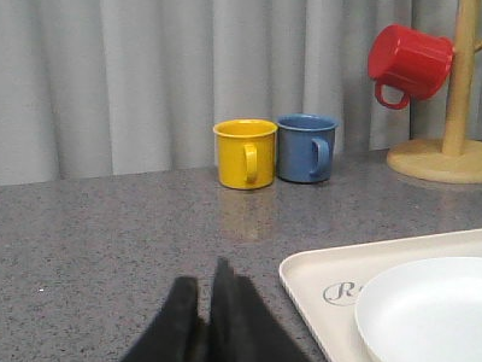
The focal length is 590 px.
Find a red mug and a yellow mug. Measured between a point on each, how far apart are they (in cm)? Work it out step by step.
Red mug: pixel (411, 62), depth ≈ 65.9 cm
Yellow mug: pixel (245, 140), depth ≈ 66.4 cm
Difference in the image plane ≈ 20.3 cm
Depth difference = 66.4 - 65.9 = 0.5 cm
Total distance = √(difference in the image plane² + depth difference²) = √(20.3² + 0.5²) = 20.3 cm
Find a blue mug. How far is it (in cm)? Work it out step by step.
Location: (306, 134)
Edge pixels: (277, 148), (333, 148)
Size in pixels = 333 - 277 = 56 px
Real size ≈ 6.6 cm
Depth = focal length × real size / size in pixels = 590 × 6.6 / 56 = 69.5 cm
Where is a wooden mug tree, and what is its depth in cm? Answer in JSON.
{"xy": [453, 158], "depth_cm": 73.2}
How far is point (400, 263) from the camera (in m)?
0.50
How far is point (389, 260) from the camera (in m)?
0.51
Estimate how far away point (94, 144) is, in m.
0.76
